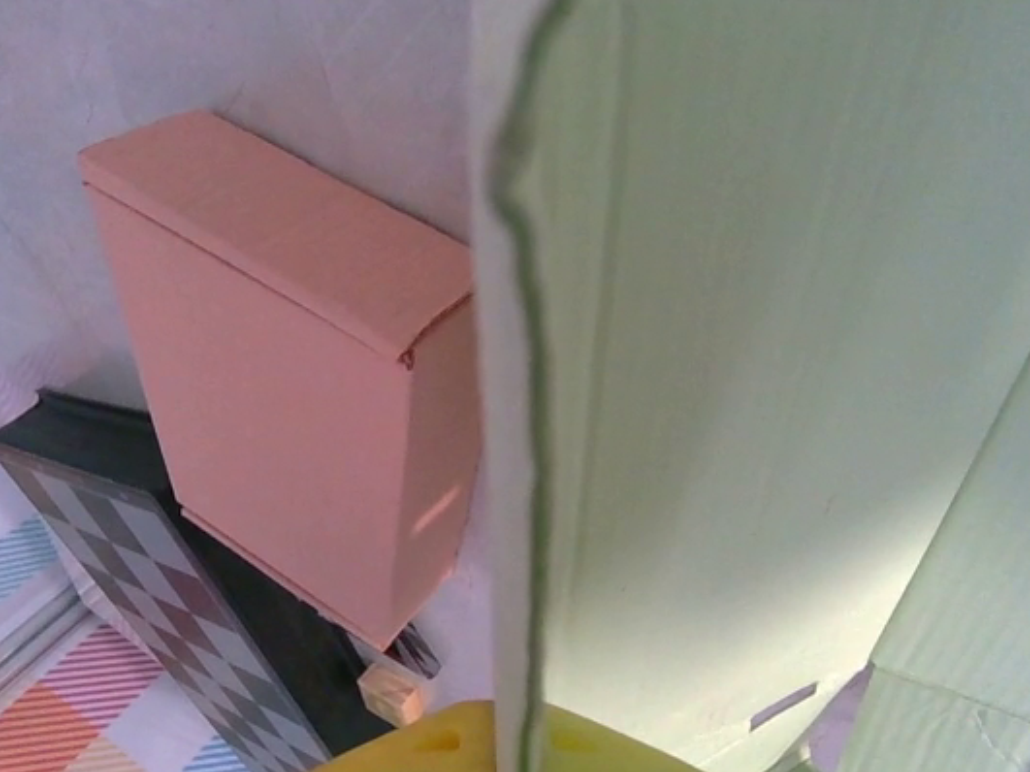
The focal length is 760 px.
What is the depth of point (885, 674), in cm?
18.3
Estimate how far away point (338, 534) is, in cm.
23.6
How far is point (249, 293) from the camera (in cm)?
18.0
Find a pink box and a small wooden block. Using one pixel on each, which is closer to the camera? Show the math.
Pink box: pixel (299, 317), depth ≈ 17.4 cm
Small wooden block: pixel (394, 697), depth ≈ 39.5 cm
Depths: 17.4 < 39.5
Closer to the camera: pink box
